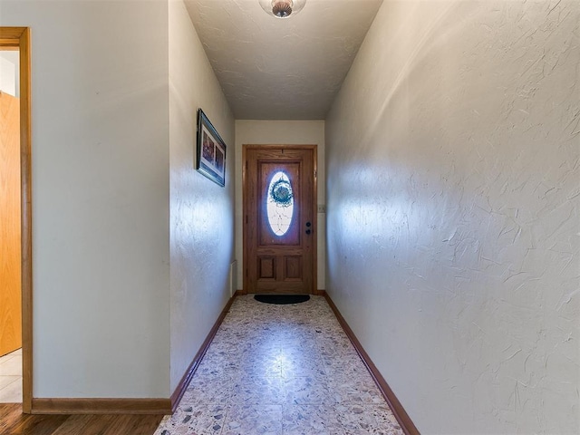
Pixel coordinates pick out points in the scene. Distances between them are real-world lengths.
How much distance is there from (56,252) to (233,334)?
4.91 ft

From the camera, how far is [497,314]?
78cm

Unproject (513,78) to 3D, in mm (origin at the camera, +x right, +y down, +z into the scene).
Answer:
(579, -360, 720)

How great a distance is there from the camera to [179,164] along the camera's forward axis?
63.9 inches

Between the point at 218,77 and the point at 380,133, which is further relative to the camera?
the point at 218,77

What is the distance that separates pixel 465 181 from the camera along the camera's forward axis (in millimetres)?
915

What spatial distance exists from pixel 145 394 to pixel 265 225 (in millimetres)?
2601

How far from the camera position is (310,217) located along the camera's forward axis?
3879 mm

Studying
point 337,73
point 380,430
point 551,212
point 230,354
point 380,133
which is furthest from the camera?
point 337,73

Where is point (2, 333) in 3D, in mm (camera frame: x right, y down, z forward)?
(-2102, 844, 2029)

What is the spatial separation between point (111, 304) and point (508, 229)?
1.74 metres

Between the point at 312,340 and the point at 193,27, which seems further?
the point at 312,340

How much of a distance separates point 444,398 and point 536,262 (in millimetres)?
662

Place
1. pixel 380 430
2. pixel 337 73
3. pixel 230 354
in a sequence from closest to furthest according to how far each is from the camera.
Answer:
pixel 380 430
pixel 230 354
pixel 337 73

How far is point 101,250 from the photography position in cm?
147

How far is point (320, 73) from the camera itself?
2555mm

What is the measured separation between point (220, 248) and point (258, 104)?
1.73 meters

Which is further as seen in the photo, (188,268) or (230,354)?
(230,354)

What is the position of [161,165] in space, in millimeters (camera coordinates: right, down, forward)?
(-677, -275, 1466)

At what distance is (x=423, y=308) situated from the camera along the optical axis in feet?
3.85

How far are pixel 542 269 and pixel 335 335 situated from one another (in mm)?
2027

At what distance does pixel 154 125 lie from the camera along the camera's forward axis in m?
1.46

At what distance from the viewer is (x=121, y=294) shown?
1.46m
